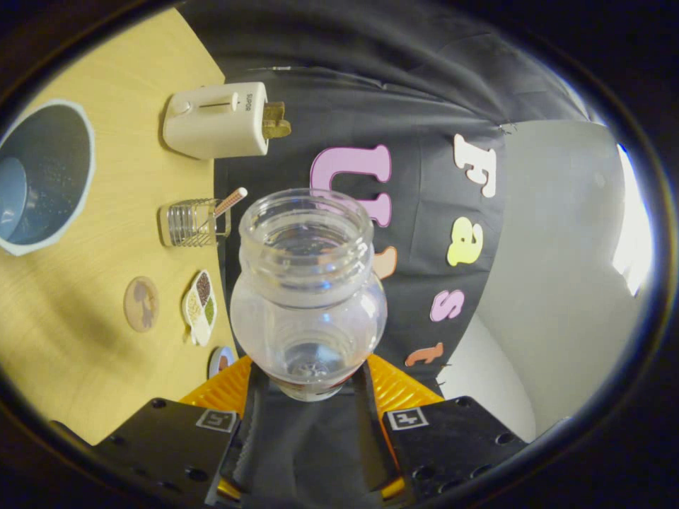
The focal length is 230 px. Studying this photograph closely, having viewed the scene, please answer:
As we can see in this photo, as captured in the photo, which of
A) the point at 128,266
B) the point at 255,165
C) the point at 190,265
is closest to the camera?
the point at 128,266

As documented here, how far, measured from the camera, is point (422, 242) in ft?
3.016

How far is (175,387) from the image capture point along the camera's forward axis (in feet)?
0.872

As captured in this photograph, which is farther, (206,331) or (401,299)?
(401,299)

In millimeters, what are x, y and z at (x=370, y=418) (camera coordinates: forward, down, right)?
(68, 73, 15)

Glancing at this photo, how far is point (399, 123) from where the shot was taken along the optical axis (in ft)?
2.491

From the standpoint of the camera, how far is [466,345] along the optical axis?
1.533 m

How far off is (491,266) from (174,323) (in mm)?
1350

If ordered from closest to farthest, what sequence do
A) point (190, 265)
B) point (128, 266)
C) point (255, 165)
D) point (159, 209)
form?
point (128, 266) < point (159, 209) < point (190, 265) < point (255, 165)

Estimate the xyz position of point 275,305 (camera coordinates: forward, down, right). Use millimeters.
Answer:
(72, 19, -21)

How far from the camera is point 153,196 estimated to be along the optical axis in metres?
0.273

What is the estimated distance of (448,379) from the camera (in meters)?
1.233

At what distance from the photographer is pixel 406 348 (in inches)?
42.53

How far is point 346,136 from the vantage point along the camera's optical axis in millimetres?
744

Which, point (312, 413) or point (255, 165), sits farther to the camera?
point (312, 413)

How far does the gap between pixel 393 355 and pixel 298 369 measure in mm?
1169

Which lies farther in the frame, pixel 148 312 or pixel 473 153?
pixel 473 153

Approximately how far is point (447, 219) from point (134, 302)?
3.443 ft

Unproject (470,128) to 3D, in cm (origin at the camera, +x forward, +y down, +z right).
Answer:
(81.8, -69.5, 65.5)

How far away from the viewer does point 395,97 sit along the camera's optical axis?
718 mm

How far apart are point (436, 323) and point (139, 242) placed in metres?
1.227

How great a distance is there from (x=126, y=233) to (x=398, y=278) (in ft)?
2.994

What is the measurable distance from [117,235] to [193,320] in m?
0.263
